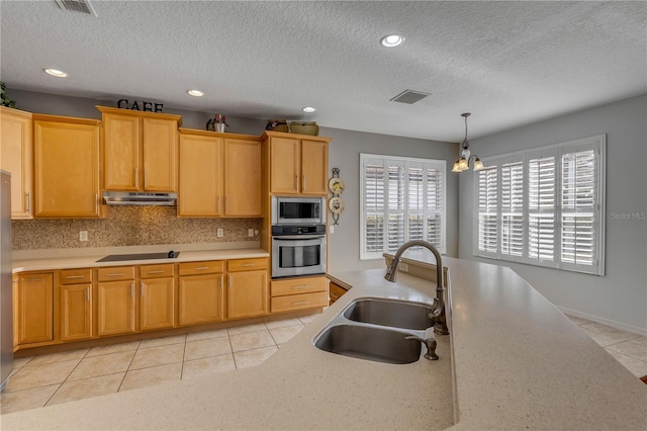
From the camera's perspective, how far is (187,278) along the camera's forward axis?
3.30 m

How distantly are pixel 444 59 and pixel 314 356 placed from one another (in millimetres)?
2515

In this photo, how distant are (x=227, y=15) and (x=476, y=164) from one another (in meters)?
3.04

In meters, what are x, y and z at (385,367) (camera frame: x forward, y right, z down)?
(1.00, 0.21, 0.52)

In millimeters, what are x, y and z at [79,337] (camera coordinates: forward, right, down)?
(2910, -2420, 1207)

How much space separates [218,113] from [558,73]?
3724 millimetres

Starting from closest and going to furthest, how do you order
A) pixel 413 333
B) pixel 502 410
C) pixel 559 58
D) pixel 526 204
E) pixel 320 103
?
pixel 502 410, pixel 413 333, pixel 559 58, pixel 320 103, pixel 526 204

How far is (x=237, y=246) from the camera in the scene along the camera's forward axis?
4055mm

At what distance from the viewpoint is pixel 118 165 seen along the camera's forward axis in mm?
3207

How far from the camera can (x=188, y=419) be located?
738 millimetres

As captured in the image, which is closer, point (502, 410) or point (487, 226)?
point (502, 410)

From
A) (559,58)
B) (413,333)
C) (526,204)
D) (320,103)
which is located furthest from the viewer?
(526,204)

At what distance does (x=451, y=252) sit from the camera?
549 centimetres

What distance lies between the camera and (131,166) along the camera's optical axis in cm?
325

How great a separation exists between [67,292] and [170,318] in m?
0.97

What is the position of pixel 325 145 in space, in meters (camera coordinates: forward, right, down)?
(3.98, 0.02, -0.95)

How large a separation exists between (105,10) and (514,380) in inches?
111

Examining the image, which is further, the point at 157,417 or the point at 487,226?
the point at 487,226

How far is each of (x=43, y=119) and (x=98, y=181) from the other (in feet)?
2.49

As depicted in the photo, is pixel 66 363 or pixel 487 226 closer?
pixel 66 363

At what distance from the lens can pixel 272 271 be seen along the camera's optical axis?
369 centimetres

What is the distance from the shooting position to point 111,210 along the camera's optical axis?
346 cm

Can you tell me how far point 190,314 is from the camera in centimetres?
331
